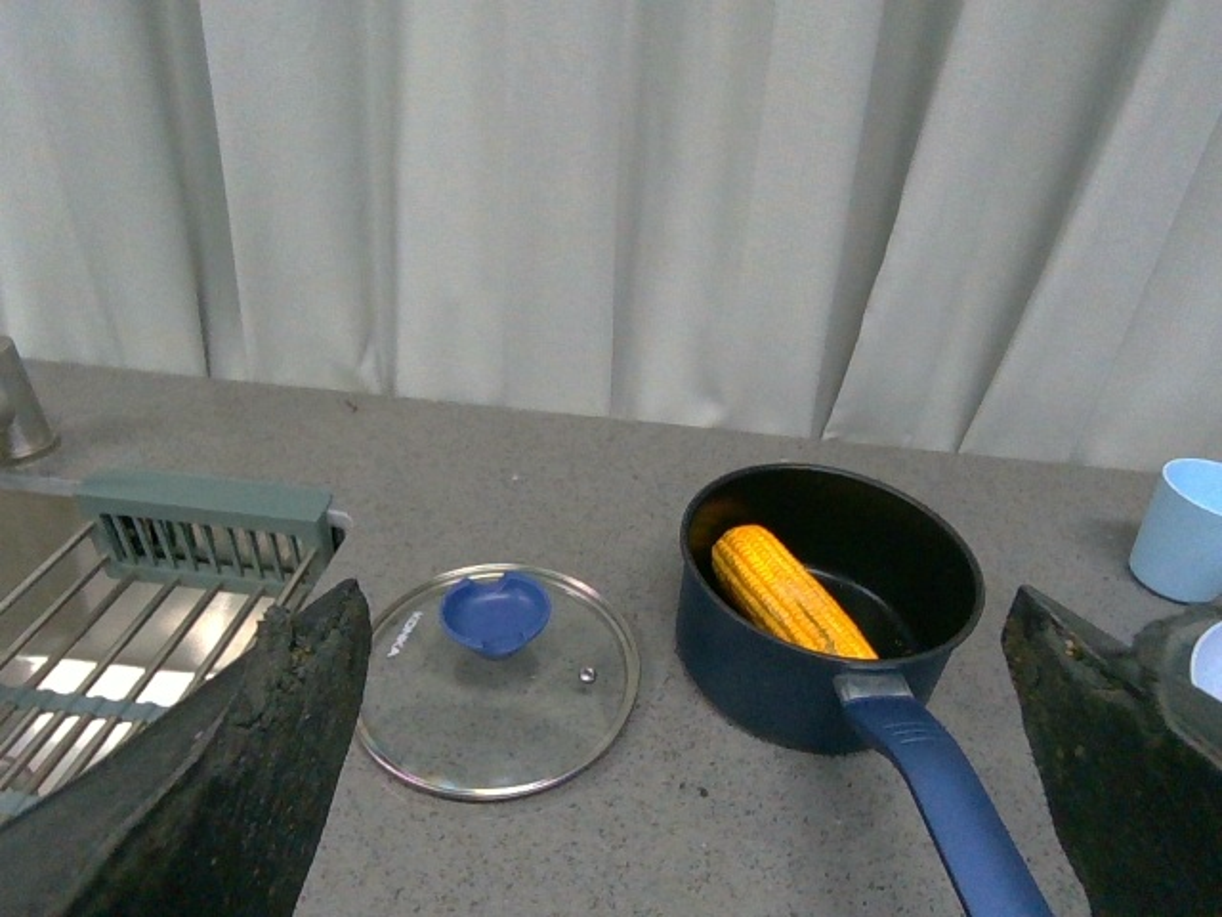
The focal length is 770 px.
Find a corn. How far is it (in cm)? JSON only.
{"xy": [783, 600], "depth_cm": 43.6}
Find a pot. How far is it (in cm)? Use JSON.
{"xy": [902, 572], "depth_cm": 49.3}
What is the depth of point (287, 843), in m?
0.080
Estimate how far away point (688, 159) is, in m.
0.588
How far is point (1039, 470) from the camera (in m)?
0.687
